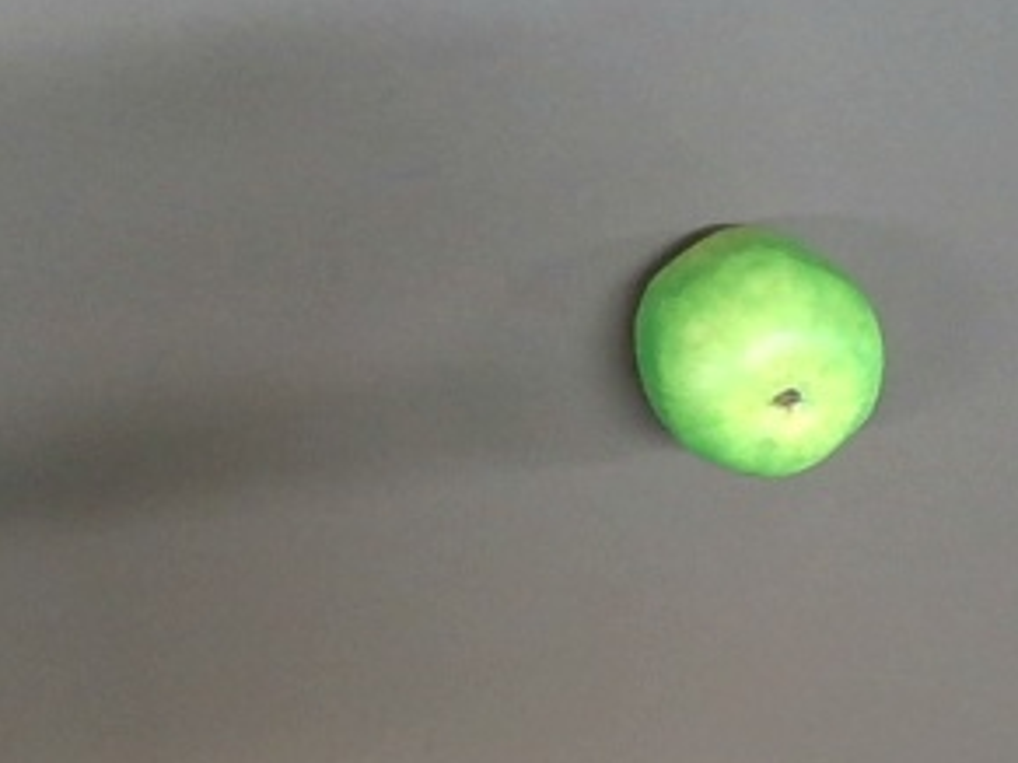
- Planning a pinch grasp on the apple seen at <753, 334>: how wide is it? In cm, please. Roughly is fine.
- Somewhere near 8 centimeters.
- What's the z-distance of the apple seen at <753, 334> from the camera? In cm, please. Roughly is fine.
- Close to 42 centimeters.
